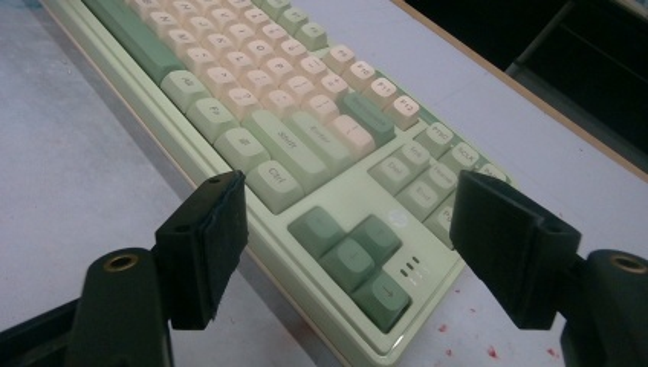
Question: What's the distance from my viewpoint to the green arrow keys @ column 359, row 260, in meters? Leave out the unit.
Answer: 0.134

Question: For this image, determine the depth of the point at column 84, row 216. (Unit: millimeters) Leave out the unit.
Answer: 137

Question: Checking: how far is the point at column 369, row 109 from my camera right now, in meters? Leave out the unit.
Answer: 0.195

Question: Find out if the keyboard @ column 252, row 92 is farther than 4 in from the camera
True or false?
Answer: True.

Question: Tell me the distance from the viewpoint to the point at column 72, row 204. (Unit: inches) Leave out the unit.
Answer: 5.5

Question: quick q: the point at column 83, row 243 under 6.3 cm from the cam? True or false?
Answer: False.

